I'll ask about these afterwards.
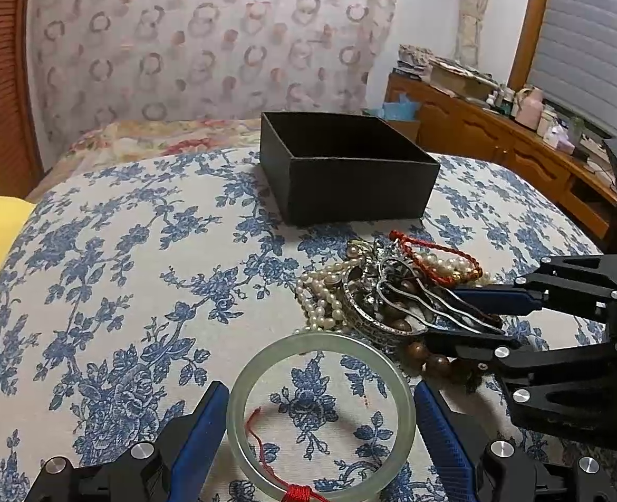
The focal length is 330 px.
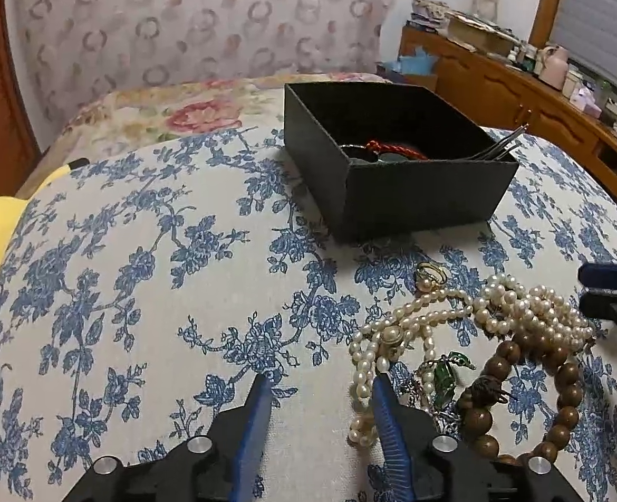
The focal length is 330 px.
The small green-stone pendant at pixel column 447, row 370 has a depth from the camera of 13.0 centimetres.
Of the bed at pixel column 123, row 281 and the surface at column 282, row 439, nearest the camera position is the surface at column 282, row 439.
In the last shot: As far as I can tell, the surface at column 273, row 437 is 11.6 centimetres from the camera.
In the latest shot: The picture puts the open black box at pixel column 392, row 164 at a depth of 15.4 centimetres.
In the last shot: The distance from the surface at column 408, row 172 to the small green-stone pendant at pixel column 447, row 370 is 10.0 centimetres.
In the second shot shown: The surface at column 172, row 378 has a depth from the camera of 13.1 centimetres.
